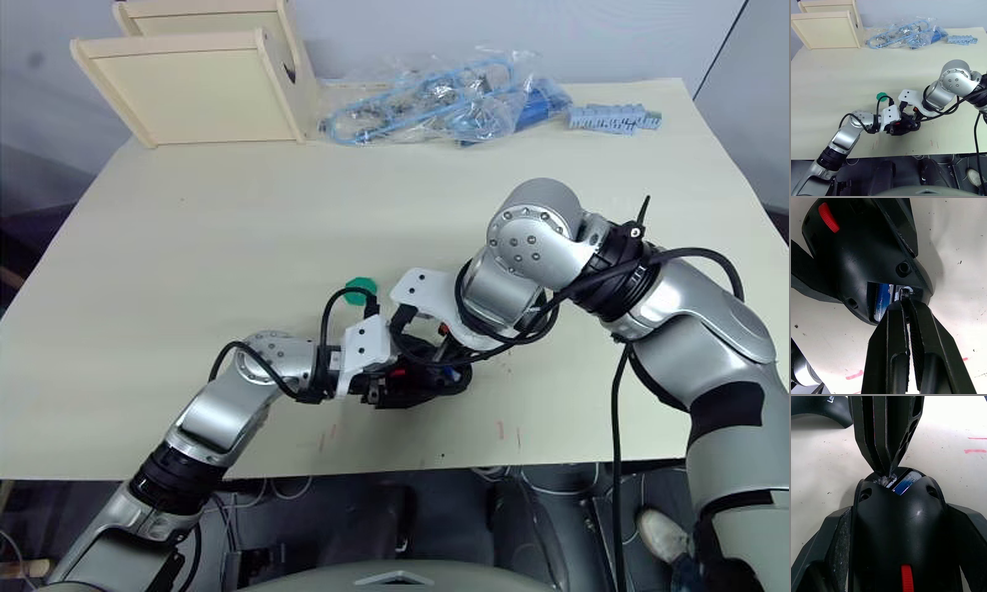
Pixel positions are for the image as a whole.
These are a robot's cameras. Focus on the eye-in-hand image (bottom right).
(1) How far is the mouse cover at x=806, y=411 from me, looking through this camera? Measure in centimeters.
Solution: 17.0 centimeters
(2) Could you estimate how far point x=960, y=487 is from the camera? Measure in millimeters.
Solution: 142 millimeters
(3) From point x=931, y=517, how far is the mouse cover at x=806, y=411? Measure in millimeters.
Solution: 173 millimeters
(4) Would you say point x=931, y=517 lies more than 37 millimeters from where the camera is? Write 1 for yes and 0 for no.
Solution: 1
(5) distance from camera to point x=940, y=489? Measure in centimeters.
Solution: 10.8 centimeters
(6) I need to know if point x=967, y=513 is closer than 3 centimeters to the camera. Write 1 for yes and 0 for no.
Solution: 0
